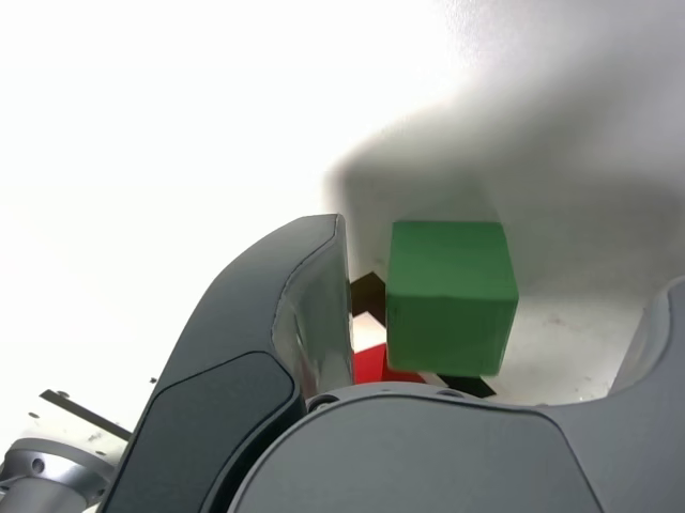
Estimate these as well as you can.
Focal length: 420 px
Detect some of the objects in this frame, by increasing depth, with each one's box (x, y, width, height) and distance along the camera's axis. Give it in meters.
green cube: [386, 222, 132, 154], 0.128 m
red block: [353, 344, 72, 40], 0.203 m

